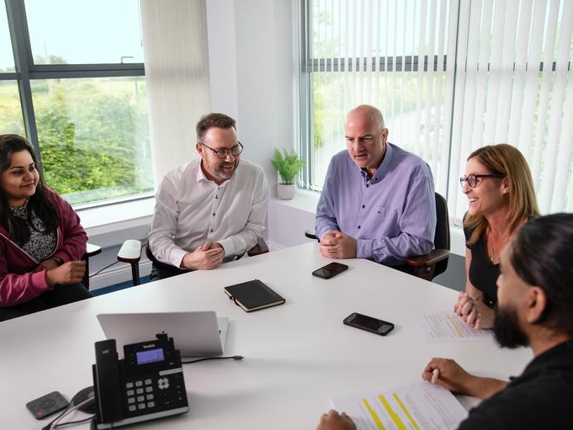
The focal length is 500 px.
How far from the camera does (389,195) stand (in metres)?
2.53

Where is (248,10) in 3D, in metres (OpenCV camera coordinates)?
(-0.29, -1.58, 3.86)

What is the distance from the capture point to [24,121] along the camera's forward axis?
358cm

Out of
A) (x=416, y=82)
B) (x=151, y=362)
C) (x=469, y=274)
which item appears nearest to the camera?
(x=151, y=362)

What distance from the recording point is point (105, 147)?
4027 millimetres

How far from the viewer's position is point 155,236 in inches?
100

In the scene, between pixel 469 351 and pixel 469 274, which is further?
pixel 469 274

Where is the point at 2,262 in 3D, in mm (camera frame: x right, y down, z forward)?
(-1179, 199, 2062)

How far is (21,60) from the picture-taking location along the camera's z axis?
11.3 feet

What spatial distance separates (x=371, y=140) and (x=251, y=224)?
0.79 metres

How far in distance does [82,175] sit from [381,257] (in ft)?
8.75

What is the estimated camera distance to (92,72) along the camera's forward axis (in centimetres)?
379

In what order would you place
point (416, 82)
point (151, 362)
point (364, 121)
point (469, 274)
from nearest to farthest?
point (151, 362) → point (469, 274) → point (364, 121) → point (416, 82)

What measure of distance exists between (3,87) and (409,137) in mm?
2844

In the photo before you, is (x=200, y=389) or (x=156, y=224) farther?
(x=156, y=224)

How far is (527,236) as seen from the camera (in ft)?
3.09

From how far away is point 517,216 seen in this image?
6.01 feet

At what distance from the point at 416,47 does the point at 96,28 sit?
7.76 feet

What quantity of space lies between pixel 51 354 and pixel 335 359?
2.77 ft

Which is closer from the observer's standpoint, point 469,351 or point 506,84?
point 469,351

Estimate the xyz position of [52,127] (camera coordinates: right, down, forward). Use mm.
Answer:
(-1746, -653, 3721)

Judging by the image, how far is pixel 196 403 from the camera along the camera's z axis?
126 centimetres

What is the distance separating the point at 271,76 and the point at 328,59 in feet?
1.63
